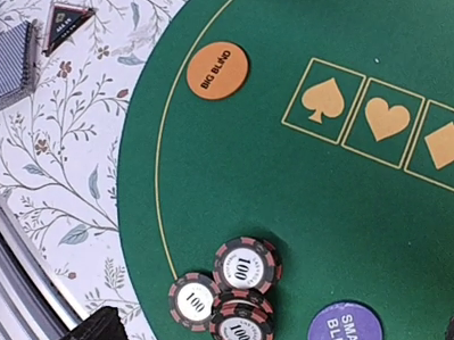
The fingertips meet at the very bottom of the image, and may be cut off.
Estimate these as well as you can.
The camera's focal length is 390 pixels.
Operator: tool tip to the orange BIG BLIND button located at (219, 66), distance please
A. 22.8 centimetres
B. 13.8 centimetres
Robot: A. 22.8 centimetres
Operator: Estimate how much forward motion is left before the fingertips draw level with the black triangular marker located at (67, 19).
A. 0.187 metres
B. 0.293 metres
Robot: B. 0.293 metres
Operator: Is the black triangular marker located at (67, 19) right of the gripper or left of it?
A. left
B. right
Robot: A. left
